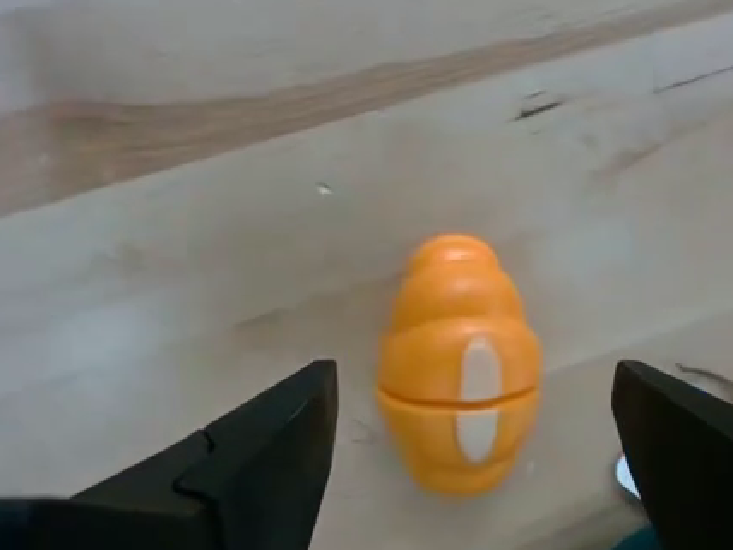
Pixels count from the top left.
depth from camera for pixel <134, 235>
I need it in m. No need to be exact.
0.15 m
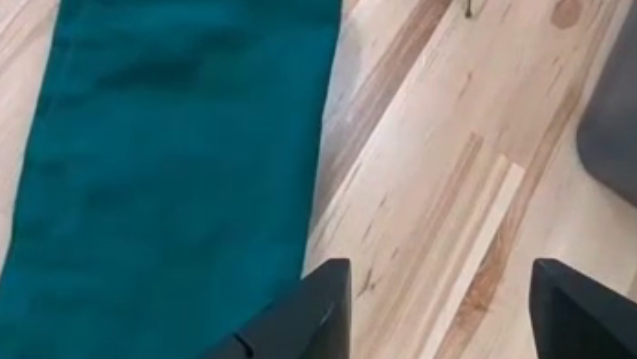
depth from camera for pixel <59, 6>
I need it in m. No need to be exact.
0.28 m
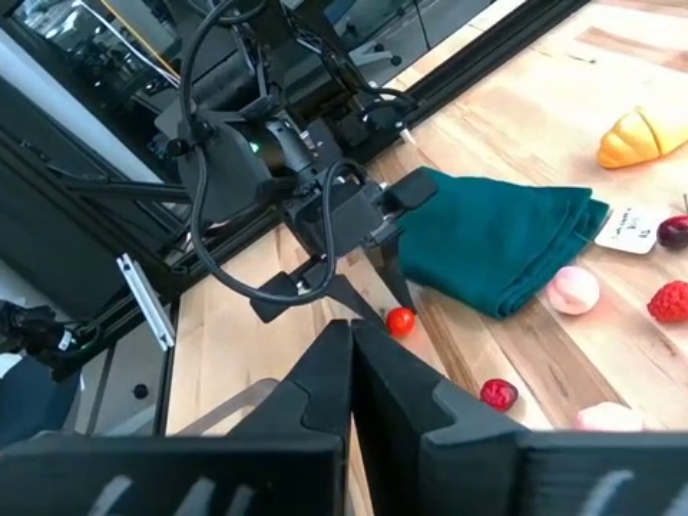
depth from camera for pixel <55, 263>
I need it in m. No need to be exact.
2.76 m
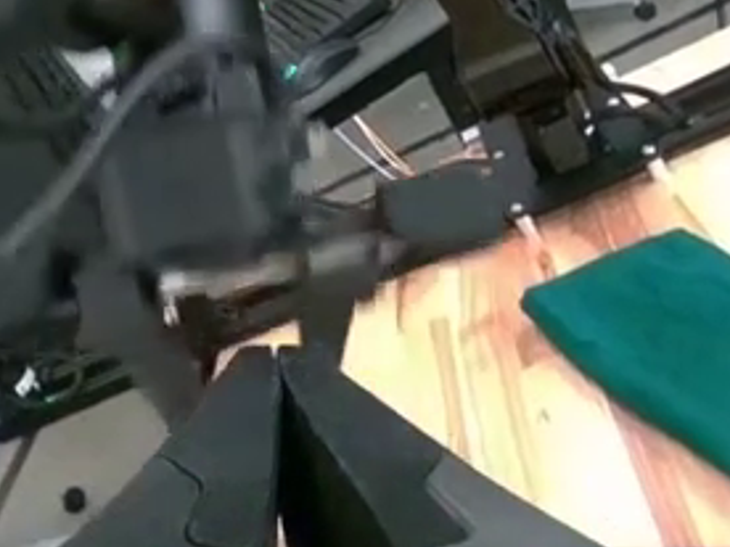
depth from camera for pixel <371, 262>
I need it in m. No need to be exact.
0.28 m
